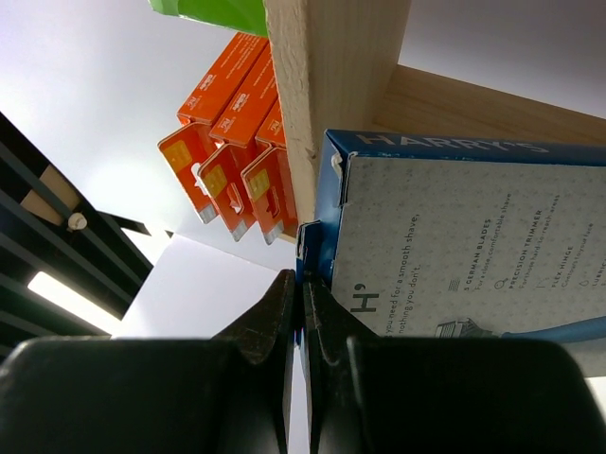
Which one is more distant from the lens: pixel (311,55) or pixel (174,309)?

Pixel (174,309)

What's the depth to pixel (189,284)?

101.2cm

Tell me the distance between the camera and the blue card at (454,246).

13.5cm

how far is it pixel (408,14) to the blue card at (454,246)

25.5cm

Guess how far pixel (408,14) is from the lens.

30.9cm

